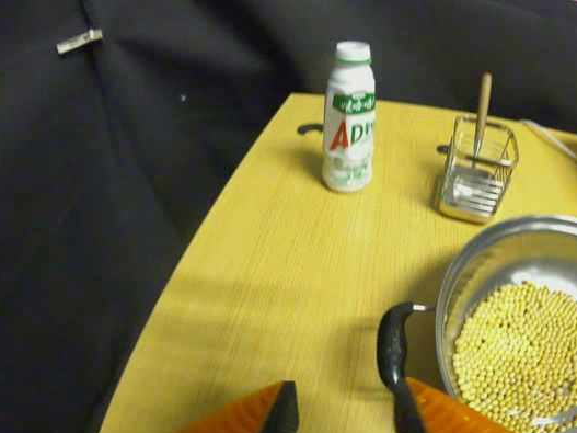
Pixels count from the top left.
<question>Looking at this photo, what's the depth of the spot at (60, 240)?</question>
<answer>About 54.2cm.</answer>
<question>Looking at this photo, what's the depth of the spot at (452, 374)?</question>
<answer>About 23.5cm.</answer>
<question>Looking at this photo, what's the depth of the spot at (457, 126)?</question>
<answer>About 37.8cm.</answer>
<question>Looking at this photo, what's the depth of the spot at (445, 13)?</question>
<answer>About 51.4cm.</answer>
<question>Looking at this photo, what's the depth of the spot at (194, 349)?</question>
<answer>About 27.6cm.</answer>
